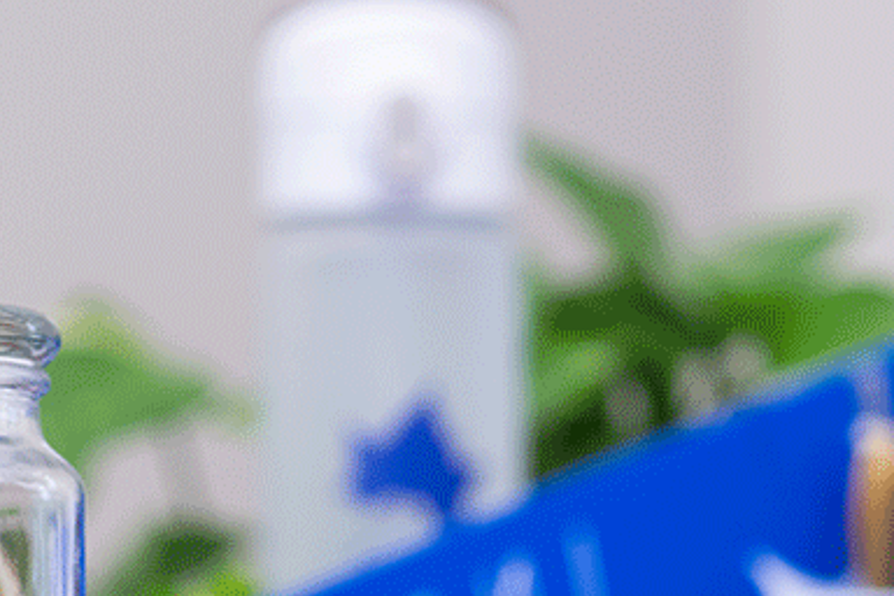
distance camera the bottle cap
73.4 centimeters
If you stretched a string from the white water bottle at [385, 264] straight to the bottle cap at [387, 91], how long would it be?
4.6 centimeters
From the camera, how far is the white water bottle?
74.2 centimeters
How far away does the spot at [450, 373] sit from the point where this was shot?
74.6 centimeters
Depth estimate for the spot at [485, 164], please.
74.8 centimeters
